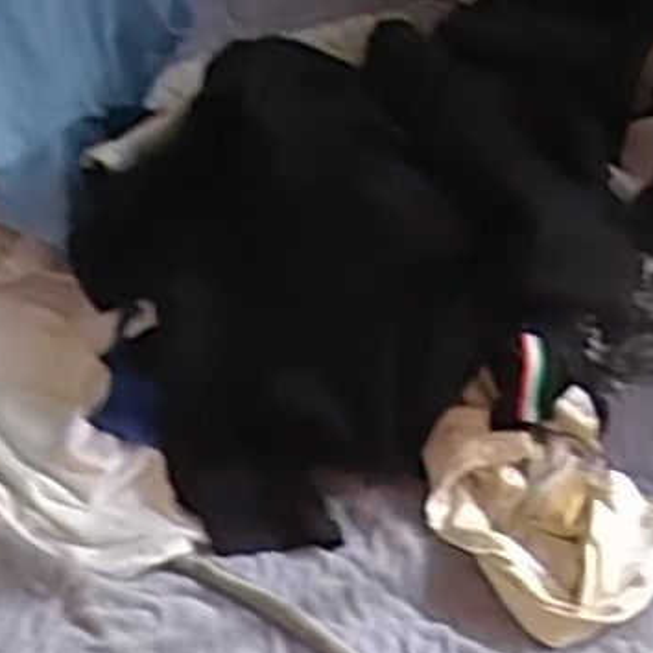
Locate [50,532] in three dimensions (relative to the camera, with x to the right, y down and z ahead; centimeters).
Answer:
(-18.0, 13.5, 78.6)

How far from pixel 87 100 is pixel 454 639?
494mm

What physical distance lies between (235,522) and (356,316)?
0.164 meters

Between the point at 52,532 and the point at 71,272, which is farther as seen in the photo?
the point at 71,272

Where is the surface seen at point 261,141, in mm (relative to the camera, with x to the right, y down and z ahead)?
(-43, -122, 807)

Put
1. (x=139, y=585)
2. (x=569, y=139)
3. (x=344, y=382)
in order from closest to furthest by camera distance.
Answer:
1. (x=139, y=585)
2. (x=344, y=382)
3. (x=569, y=139)

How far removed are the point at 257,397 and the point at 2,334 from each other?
0.218 m

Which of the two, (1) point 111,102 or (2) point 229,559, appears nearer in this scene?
(2) point 229,559

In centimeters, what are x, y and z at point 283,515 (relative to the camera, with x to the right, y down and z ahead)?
(-2.9, 12.8, 80.4)

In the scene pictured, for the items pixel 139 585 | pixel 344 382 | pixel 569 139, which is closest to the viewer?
pixel 139 585

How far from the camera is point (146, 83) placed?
999 mm

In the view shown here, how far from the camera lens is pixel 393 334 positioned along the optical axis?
832 mm

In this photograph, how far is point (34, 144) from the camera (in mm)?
876

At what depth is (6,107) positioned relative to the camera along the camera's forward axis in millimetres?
852

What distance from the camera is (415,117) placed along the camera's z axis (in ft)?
2.915

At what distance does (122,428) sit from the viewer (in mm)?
848

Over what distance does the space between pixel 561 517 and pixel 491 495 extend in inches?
2.33

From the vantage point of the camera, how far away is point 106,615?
2.392ft

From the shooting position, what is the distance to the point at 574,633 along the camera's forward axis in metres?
0.706

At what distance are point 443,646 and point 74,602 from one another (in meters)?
0.228

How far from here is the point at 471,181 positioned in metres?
0.863

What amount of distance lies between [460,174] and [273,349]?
183mm

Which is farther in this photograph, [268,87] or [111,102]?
[111,102]
